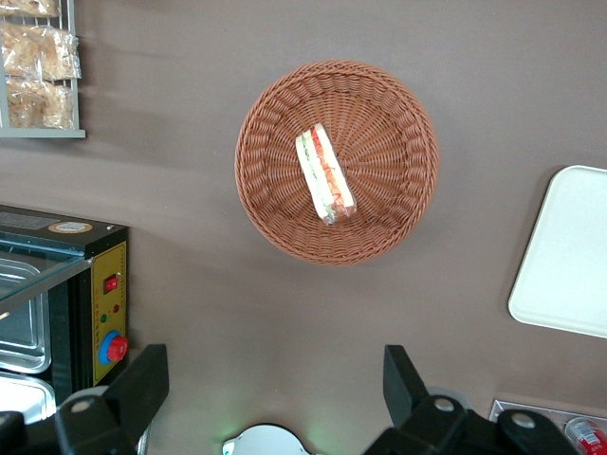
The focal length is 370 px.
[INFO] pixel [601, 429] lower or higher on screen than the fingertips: lower
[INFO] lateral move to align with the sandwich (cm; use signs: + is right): 3.9
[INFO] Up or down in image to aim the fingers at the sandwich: up
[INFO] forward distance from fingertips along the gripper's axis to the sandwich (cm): 34.7
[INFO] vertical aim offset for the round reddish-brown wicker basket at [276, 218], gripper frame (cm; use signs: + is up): 0.3
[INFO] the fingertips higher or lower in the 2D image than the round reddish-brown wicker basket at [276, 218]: lower
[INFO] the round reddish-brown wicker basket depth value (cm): 58.9
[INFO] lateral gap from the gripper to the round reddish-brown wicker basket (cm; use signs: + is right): -3.3
